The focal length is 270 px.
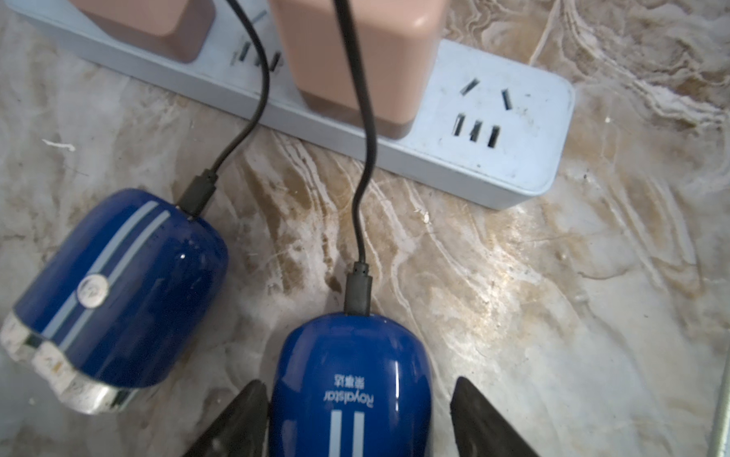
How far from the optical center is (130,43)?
0.101 metres

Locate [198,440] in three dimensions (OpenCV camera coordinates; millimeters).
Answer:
(-41, 49, 65)

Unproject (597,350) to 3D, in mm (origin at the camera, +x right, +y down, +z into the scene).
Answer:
(94, 46, 112)

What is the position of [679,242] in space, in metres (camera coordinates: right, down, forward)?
(0.132, 0.006, 0.118)

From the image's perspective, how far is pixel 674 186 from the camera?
0.122m

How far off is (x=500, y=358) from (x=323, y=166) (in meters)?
0.107

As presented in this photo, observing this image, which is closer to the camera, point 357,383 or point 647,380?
point 357,383

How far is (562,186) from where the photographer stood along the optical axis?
12.3 cm

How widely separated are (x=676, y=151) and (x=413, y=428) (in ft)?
0.515

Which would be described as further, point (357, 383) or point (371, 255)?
point (371, 255)

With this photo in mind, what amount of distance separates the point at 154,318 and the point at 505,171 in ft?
0.411

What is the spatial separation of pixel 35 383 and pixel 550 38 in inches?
10.73

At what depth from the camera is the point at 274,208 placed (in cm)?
12.3

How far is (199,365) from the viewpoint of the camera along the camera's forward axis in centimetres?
11.2

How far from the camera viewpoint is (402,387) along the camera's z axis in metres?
0.079

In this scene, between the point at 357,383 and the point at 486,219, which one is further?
the point at 486,219

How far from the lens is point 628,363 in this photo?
0.111 meters

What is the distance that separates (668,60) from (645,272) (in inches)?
3.68

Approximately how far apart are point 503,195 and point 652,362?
0.089 meters

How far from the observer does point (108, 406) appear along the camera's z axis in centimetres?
8.2

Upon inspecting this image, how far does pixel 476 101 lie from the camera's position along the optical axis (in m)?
0.101
